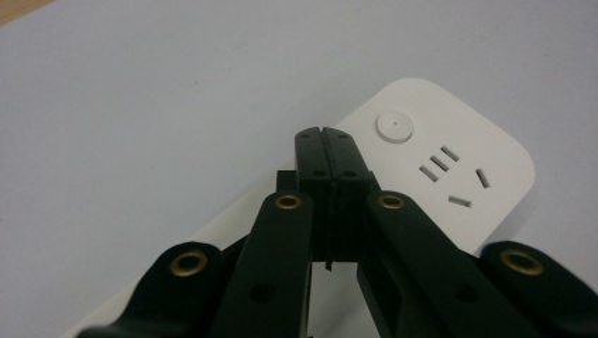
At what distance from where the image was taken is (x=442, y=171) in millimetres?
115

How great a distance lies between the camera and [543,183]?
0.472 ft

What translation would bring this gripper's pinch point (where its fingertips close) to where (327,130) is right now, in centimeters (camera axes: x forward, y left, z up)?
(0.6, -0.6, 1.0)

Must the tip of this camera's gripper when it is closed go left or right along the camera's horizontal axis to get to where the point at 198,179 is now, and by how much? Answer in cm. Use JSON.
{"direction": "left", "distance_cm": 5.4}

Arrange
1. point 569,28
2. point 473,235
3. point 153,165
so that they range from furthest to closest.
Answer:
point 569,28 > point 153,165 > point 473,235

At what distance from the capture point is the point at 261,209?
74mm

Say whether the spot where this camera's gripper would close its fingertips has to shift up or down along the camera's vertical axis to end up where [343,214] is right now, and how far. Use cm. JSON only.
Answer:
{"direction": "down", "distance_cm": 1.7}

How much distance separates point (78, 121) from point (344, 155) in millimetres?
159

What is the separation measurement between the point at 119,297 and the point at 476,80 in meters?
0.196

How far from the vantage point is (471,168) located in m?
0.115

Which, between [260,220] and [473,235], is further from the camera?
[473,235]

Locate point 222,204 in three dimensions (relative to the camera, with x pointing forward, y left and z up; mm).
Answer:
(144, 36, -17)

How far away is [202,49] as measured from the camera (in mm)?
191

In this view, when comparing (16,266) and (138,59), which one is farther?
(138,59)

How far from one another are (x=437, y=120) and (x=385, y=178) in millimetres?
35

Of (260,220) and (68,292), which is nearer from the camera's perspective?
(260,220)

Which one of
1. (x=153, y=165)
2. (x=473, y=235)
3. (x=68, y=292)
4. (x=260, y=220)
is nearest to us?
(x=260, y=220)

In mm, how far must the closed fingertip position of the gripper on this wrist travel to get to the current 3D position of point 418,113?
52

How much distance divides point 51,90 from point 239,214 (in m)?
0.157

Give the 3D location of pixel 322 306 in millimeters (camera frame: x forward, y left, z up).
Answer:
(116, -9, -52)

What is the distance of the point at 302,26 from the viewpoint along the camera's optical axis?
19.8 cm

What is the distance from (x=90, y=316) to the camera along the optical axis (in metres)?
0.089

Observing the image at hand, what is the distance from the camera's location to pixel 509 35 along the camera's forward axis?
188 millimetres

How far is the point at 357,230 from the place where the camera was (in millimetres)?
84

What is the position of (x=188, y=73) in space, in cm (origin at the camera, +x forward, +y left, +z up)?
(18.3, 6.6, 5.7)

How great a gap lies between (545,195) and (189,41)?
214mm
